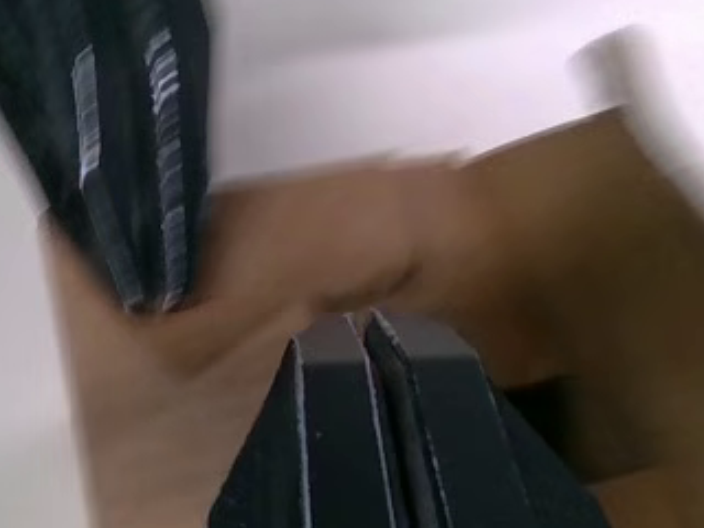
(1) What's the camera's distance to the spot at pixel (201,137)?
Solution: The depth is 11.0 cm.
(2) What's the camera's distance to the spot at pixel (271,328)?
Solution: The depth is 11.6 cm.
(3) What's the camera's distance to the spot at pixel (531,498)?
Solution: The depth is 6.5 cm.
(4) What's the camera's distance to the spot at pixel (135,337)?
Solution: The depth is 12.0 cm.
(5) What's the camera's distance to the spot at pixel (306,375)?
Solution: The depth is 7.9 cm.
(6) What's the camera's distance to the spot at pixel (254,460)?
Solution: The depth is 6.9 cm.
